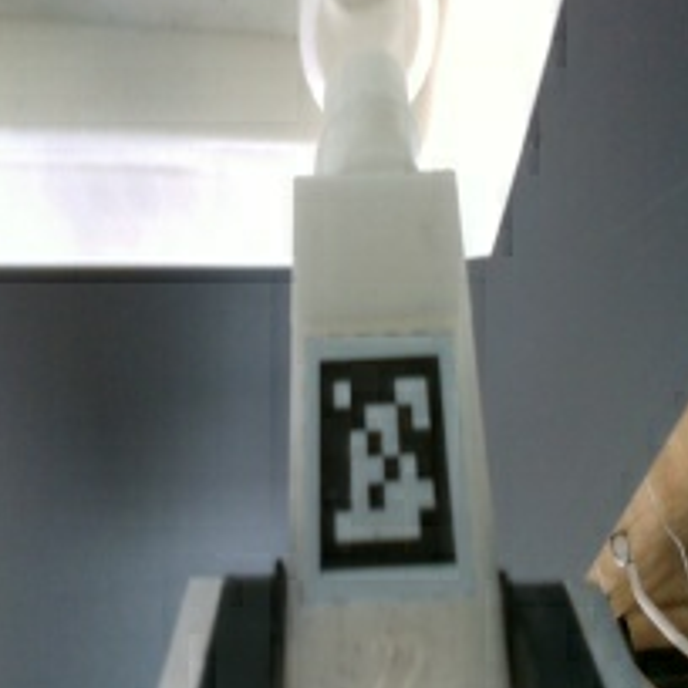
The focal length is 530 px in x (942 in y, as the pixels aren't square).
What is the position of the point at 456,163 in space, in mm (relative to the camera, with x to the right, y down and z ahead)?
(31, -28, 145)

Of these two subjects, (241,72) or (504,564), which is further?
(504,564)

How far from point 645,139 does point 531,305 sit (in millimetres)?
56

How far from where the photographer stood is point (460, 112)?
0.138 metres

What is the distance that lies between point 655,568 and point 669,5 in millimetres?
2285

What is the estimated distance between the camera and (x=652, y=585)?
2.142 meters

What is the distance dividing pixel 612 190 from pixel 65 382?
0.218 metres

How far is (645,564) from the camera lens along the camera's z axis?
2056mm

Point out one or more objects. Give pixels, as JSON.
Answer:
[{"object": "leg", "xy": [386, 332]}]

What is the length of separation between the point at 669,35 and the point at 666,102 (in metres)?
0.016

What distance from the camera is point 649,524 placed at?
1.909 meters

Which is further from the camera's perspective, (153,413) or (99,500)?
(99,500)

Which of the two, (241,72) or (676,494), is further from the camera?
(676,494)

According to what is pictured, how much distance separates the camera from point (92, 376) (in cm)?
21.8

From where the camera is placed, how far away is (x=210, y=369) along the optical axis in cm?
22.3

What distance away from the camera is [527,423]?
0.872 ft

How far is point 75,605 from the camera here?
0.305 meters

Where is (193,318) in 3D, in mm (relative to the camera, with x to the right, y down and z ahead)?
(-58, -6, 208)
